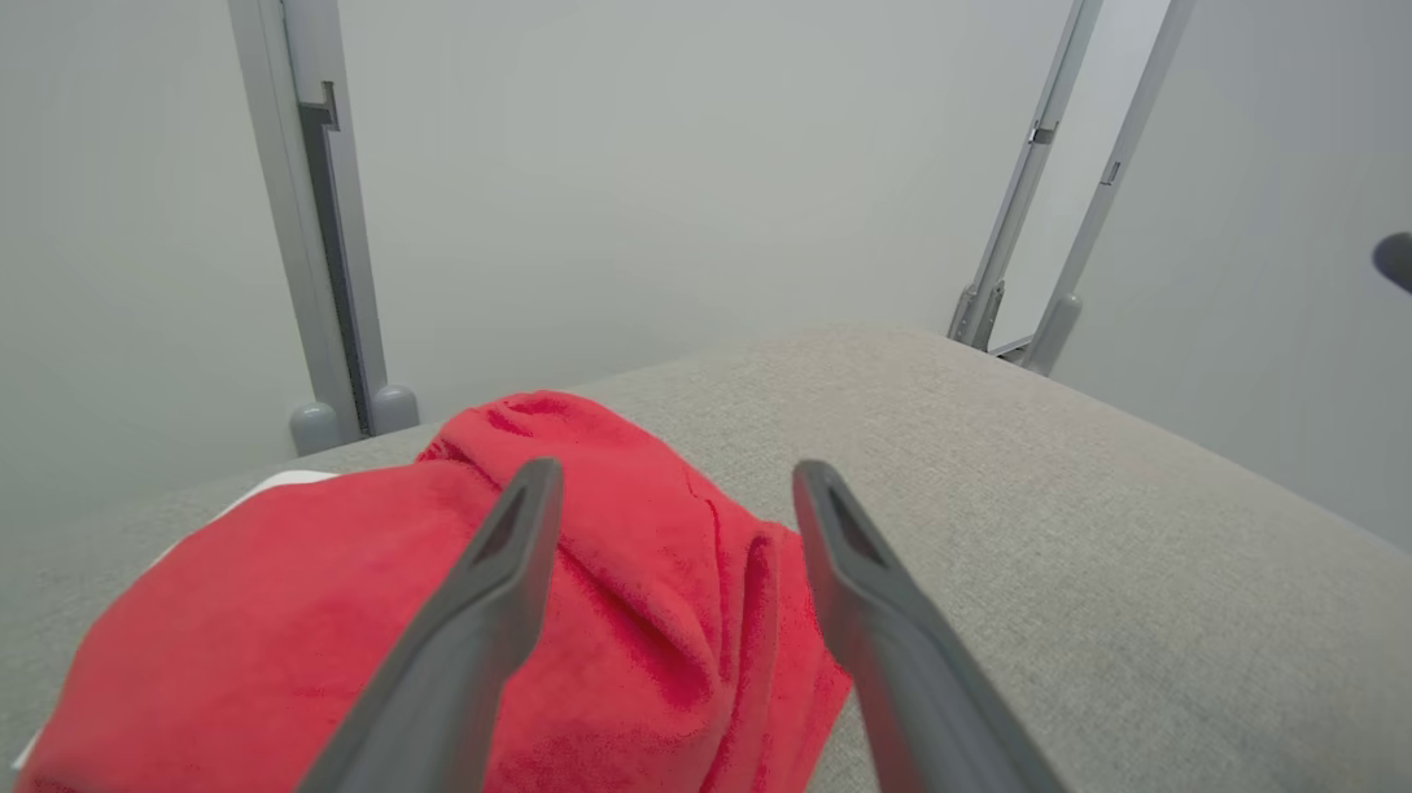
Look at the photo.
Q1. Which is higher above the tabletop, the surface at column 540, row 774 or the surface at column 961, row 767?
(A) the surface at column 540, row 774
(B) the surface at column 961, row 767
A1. (B) the surface at column 961, row 767

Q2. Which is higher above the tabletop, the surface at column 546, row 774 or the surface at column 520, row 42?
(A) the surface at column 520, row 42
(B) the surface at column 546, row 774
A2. (A) the surface at column 520, row 42

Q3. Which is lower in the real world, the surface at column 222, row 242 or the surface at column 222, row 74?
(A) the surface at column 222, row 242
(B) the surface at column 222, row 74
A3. (A) the surface at column 222, row 242

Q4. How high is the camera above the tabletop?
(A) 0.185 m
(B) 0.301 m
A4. (A) 0.185 m

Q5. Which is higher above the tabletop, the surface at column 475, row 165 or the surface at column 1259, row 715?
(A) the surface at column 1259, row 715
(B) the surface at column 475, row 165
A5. (B) the surface at column 475, row 165

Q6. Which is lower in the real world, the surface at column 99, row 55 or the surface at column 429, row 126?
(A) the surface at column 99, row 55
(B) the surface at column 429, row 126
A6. (B) the surface at column 429, row 126

